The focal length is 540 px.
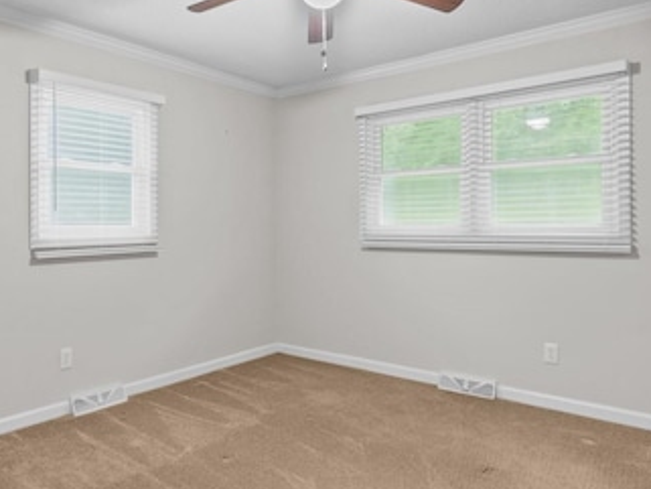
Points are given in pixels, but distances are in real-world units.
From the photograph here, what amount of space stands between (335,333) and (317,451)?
179 cm

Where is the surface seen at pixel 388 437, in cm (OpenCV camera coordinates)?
(33, 108, 319)

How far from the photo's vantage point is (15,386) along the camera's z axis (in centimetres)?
302

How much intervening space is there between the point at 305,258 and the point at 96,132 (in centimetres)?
214

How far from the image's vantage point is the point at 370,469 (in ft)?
9.12

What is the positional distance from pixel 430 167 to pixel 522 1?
135 cm

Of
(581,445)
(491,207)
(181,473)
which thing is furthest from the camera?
(491,207)

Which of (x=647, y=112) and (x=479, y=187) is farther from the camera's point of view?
(x=479, y=187)

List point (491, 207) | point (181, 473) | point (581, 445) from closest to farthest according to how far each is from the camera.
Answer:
point (181, 473)
point (581, 445)
point (491, 207)

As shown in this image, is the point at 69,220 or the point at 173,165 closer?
the point at 69,220

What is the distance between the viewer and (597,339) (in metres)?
3.62

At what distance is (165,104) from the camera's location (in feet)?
12.8

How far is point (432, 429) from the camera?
334cm

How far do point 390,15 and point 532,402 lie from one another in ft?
8.70

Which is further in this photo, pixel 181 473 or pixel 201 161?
pixel 201 161

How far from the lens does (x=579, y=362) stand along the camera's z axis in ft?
12.1

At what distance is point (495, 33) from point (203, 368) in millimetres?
3221

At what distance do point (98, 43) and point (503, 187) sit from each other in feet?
9.63

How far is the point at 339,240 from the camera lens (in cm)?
466

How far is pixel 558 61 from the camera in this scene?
3.67 metres

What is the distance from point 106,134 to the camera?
3.52 metres

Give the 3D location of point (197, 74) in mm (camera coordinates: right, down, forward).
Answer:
(-1035, -1363, 4173)

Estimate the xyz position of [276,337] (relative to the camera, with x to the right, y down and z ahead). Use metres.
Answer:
(-0.48, 0.86, 5.06)
